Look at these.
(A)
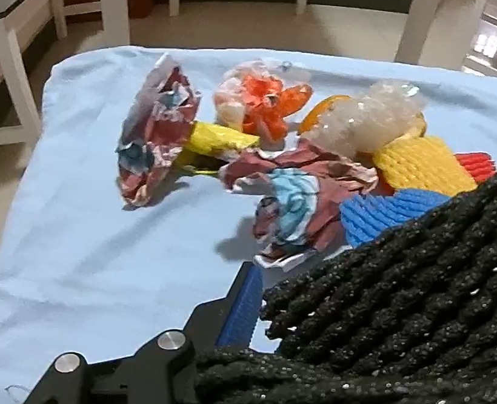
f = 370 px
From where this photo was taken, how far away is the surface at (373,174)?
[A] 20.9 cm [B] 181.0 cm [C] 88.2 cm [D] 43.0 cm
A
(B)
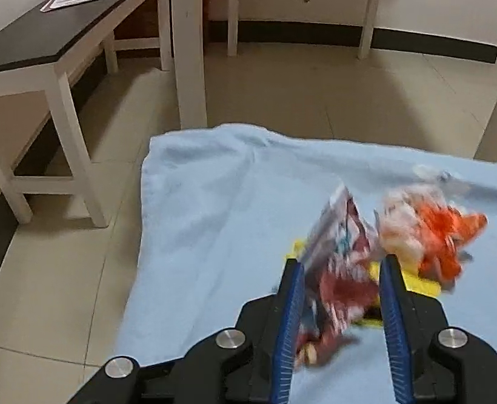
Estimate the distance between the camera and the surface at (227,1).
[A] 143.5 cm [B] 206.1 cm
A
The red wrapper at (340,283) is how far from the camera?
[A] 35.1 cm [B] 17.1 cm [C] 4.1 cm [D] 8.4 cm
B
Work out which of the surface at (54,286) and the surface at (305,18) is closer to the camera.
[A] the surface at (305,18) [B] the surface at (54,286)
B
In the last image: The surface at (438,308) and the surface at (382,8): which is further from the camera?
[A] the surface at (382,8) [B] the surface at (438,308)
A
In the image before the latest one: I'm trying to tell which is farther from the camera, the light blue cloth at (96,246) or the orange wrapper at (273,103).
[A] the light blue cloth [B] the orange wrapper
B
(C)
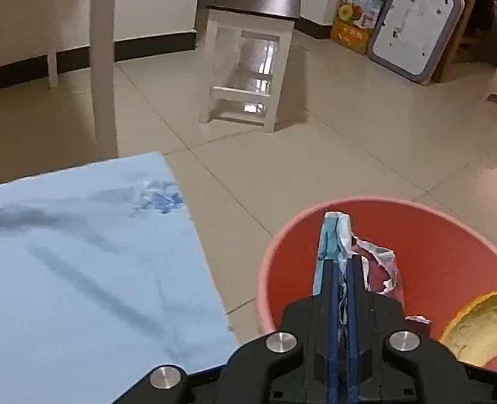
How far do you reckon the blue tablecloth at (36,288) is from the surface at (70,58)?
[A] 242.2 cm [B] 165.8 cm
B
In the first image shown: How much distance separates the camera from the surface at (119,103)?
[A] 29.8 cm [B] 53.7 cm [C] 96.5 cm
A
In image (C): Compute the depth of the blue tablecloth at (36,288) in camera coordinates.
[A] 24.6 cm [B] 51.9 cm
A
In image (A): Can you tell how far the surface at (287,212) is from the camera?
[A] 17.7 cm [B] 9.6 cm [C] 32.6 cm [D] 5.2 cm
A
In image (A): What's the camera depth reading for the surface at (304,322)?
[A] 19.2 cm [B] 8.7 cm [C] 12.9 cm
B
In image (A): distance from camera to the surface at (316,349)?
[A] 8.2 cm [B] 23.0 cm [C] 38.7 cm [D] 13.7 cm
A
